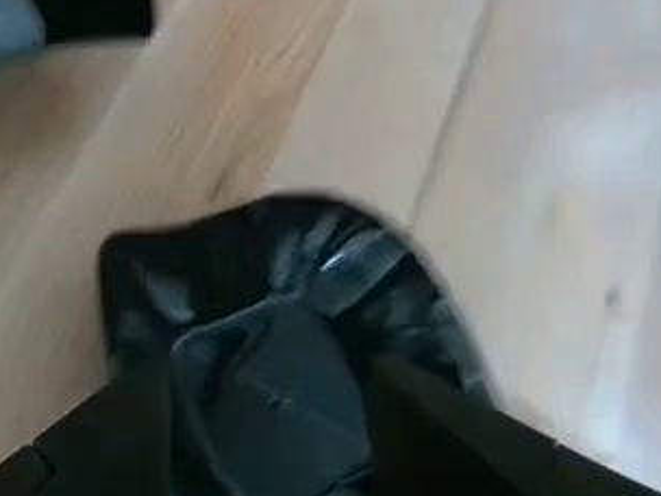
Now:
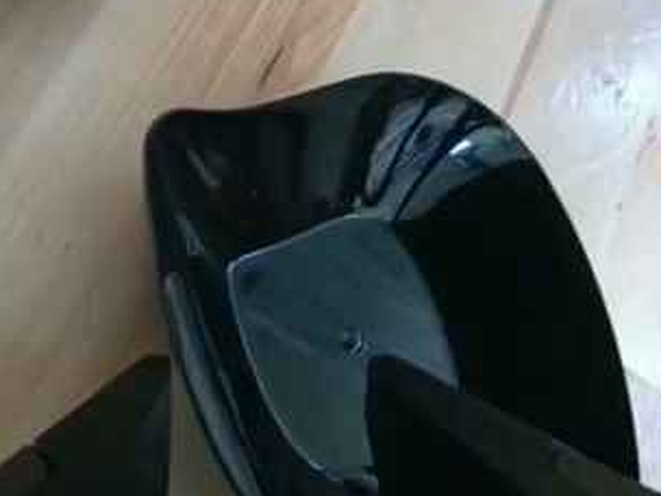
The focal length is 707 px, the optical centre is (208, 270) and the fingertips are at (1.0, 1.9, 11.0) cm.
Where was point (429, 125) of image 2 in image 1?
[315, 234]
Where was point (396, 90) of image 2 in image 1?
[288, 207]
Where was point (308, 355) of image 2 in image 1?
[242, 411]
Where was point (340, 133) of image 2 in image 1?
[249, 242]
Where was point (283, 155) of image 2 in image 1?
[206, 261]
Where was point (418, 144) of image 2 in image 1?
[308, 249]
